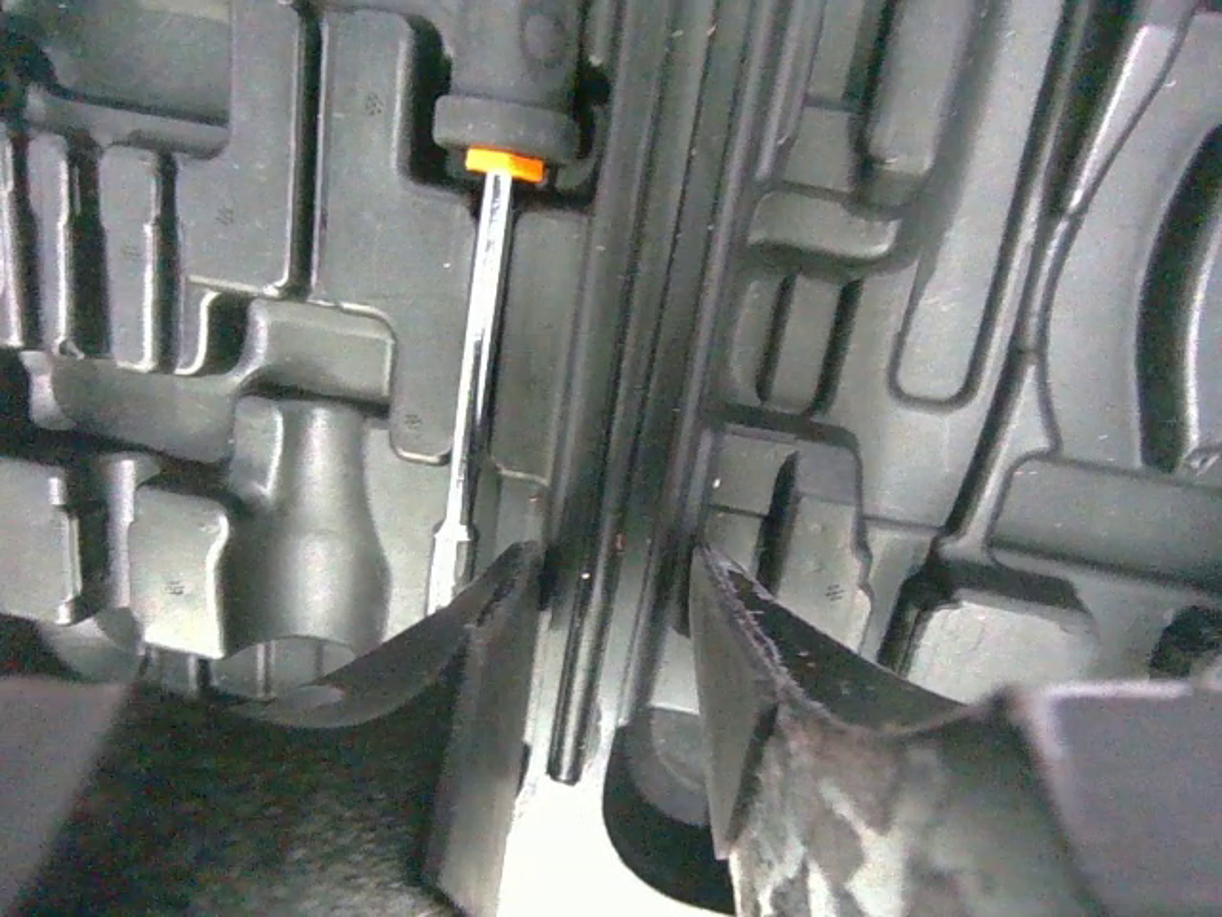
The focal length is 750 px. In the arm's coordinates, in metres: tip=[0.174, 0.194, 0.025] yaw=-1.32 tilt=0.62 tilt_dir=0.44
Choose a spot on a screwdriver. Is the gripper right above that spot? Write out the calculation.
Screwdriver: at (506, 109)
Where the gripper would land: (614, 560)
Offset right in the picture ≈ -0.016 m
Offset up in the picture ≈ 0.082 m
Picture right, in the arm's axes = (cos(yaw), sin(yaw)) = (cos(-1.32), sin(-1.32)) = (0.248, -0.969)
Picture up, in the arm's axes = (-sin(yaw), cos(yaw)) = (0.969, 0.248)
Move = offset right * picture right + offset up * picture up = -0.016 * (0.248, -0.969) + 0.082 * (0.969, 0.248) = (0.075, 0.036) m
Goal = tip + move = (0.174, 0.194) + (0.075, 0.036) = (0.249, 0.230) m
Distance to move = sqrt(0.075^2 + 0.036^2) = 0.083 m
Lined up (within 0.02 m)? 0.083 >= 0.02, so no
